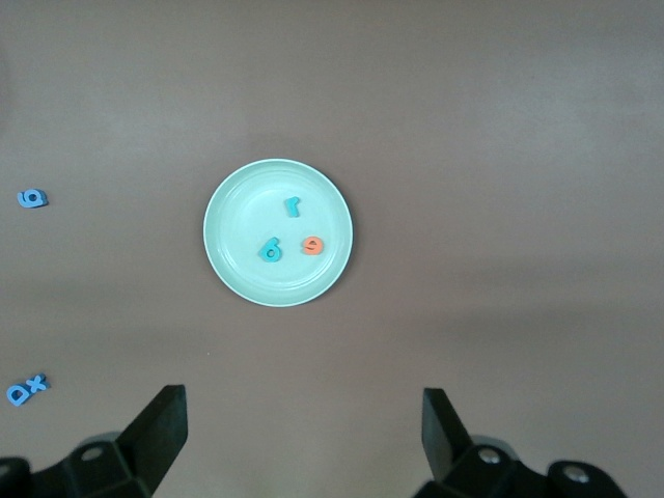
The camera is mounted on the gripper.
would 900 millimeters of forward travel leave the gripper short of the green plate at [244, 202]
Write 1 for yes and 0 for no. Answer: 0
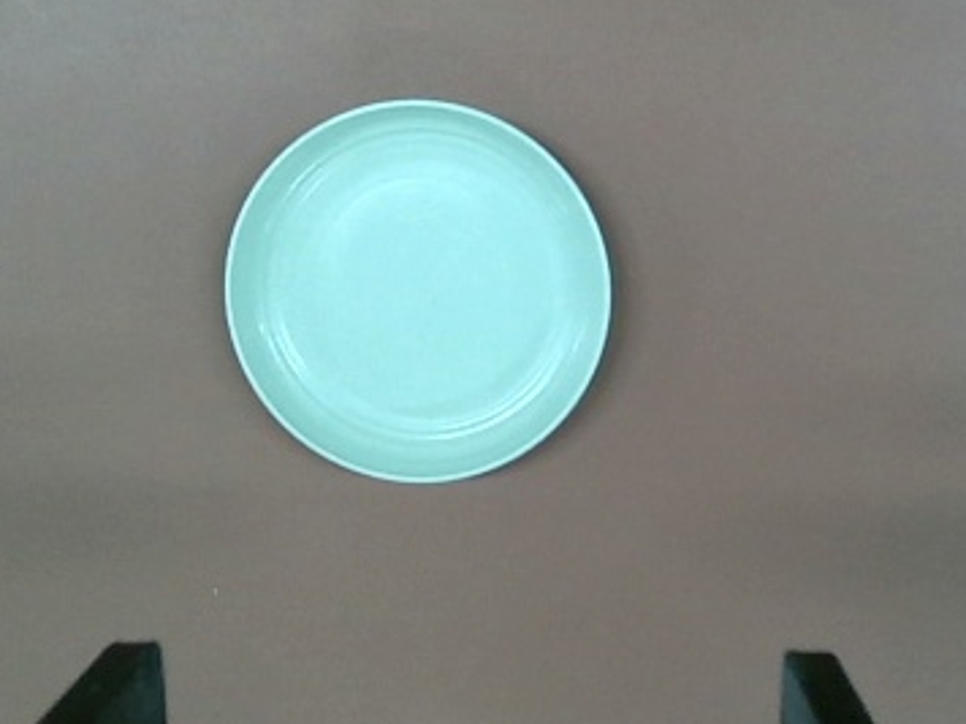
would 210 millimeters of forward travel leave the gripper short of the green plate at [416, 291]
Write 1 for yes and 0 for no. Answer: 1
